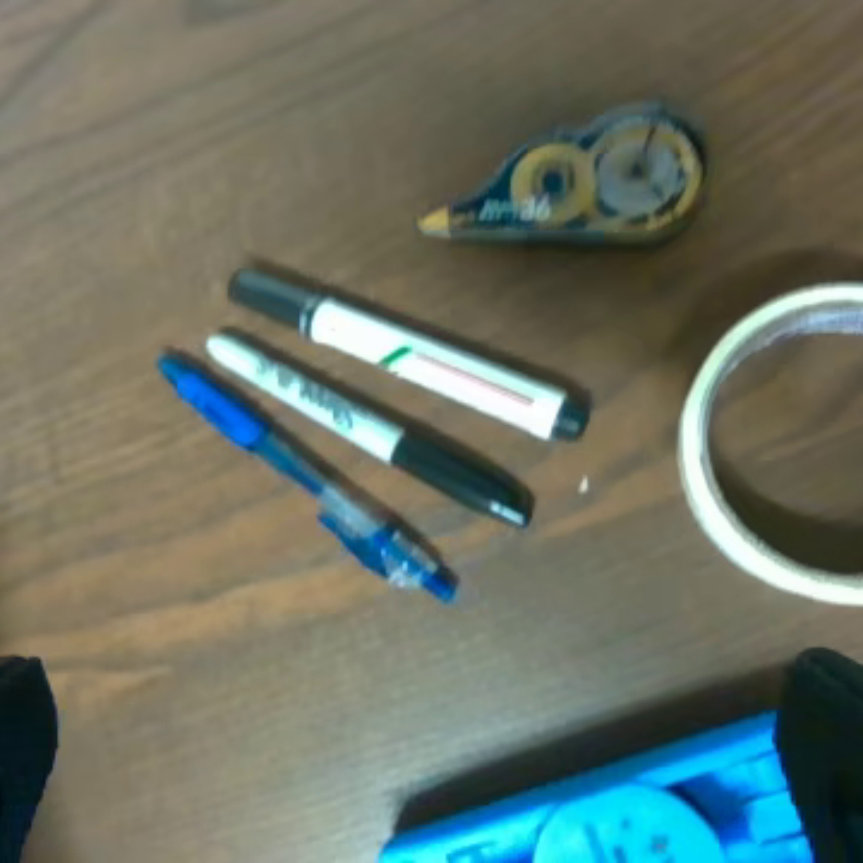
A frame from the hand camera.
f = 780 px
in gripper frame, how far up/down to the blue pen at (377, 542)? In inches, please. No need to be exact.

down by 3

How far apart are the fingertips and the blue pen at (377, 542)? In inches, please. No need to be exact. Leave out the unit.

7

